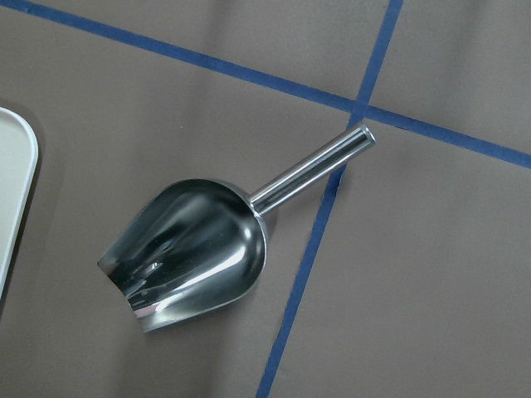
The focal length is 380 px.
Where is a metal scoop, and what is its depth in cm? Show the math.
Location: (194, 248)
Edge pixels: (125, 297), (367, 127)
Size in pixels = √((367 - 125)² + (297 - 127)²) = 296 px
True size ≈ 23.0 cm
Depth = focal length × true size / size in pixels = 380 × 23.0 / 296 = 29.5 cm
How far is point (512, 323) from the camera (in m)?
0.306
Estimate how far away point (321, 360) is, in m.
0.320
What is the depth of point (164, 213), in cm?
28.7
